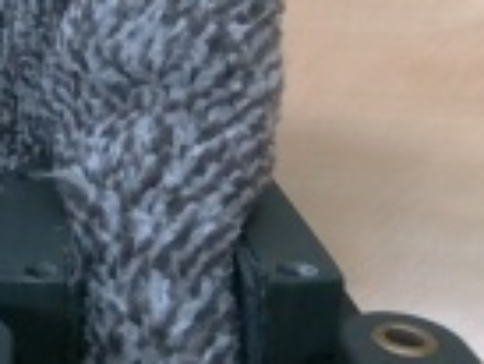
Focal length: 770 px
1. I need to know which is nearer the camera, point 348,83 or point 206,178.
point 206,178
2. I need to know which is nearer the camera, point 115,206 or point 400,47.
point 115,206
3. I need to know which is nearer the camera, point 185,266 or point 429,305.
point 185,266
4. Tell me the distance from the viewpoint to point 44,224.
83 mm
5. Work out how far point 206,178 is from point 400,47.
131 mm
